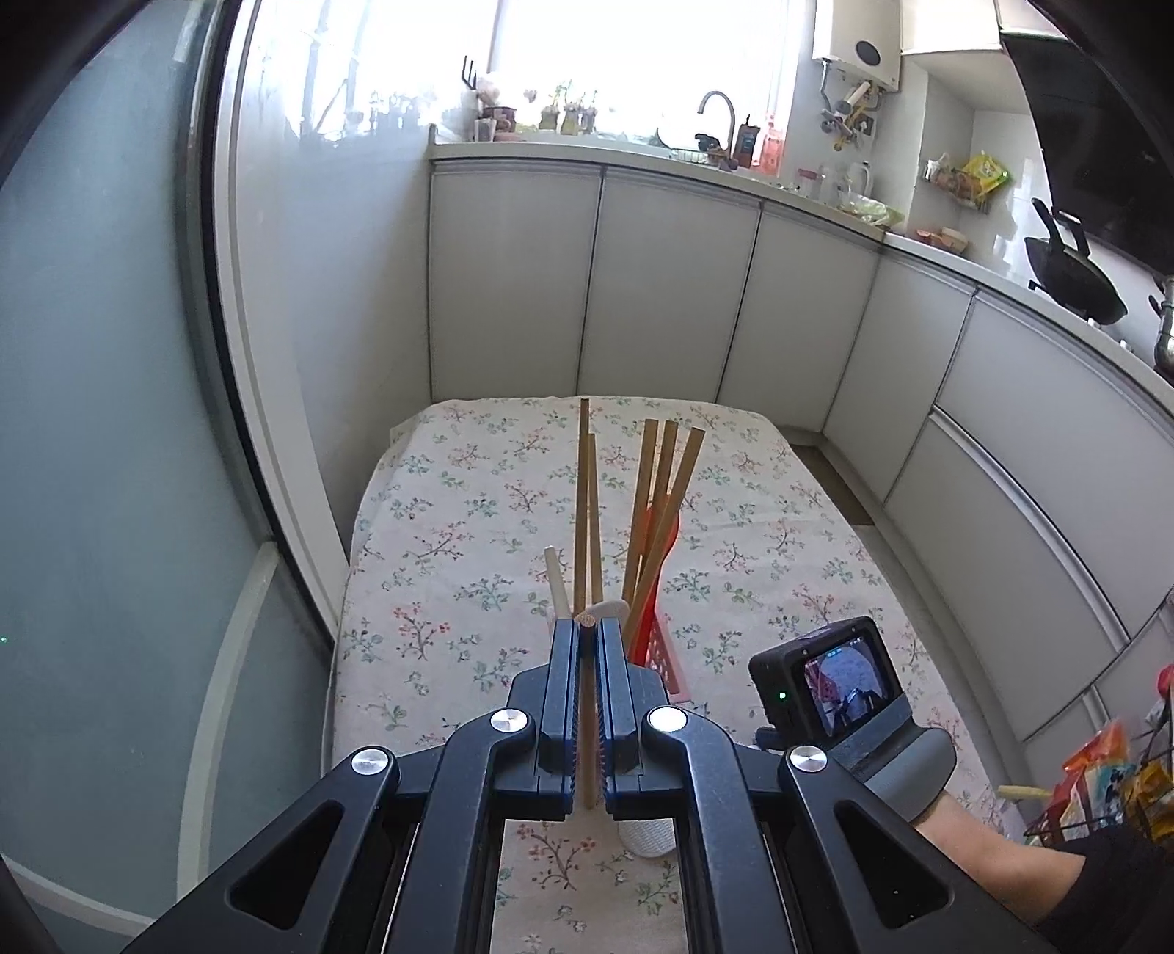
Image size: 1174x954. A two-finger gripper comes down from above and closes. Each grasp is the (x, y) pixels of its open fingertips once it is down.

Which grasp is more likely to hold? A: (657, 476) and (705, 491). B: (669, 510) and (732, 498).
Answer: A

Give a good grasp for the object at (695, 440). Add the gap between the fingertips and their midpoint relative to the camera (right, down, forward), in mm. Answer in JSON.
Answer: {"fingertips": [[675, 459], [688, 502]], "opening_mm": 43, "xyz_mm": [55, -22, 267]}

